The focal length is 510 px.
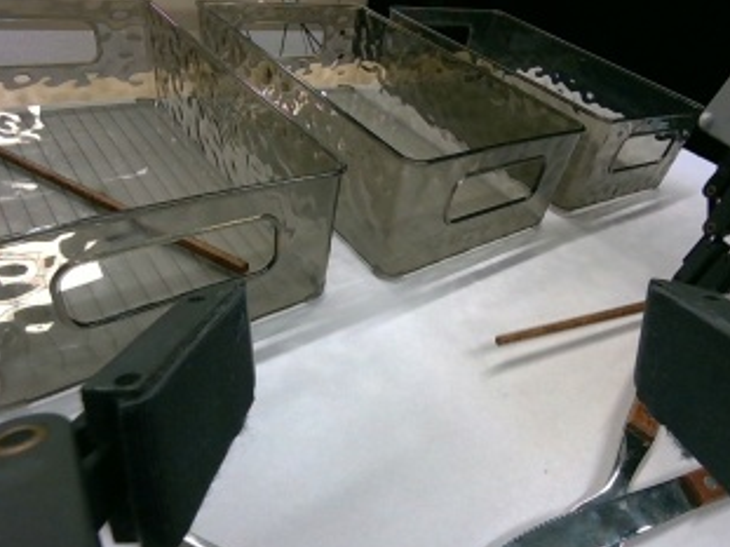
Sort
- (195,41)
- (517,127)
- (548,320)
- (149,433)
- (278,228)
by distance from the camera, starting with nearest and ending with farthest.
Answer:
(149,433) < (278,228) < (548,320) < (195,41) < (517,127)

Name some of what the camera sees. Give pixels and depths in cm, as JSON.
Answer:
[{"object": "chopstick", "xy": [587, 318], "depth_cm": 28.0}]

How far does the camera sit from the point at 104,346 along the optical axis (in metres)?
0.205

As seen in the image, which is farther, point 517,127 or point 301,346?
point 517,127

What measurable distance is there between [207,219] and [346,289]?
0.328 ft

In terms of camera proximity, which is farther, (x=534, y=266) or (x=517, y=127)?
(x=517, y=127)

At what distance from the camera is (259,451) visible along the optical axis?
200 mm

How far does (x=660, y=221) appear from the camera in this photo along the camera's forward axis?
39.9cm

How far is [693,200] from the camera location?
0.439 m

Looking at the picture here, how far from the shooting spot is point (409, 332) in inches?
10.28

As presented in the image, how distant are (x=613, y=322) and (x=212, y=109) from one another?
277mm

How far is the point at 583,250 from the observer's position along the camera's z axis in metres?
0.348

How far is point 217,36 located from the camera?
374 millimetres

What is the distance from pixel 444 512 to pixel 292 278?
0.124 meters

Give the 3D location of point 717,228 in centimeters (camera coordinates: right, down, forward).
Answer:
(20.8, -2.6, 28.4)

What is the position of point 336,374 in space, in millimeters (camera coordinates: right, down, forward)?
(-12, 46, 234)

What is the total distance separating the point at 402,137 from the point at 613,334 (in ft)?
0.808

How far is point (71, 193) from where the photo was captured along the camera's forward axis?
1.006 ft
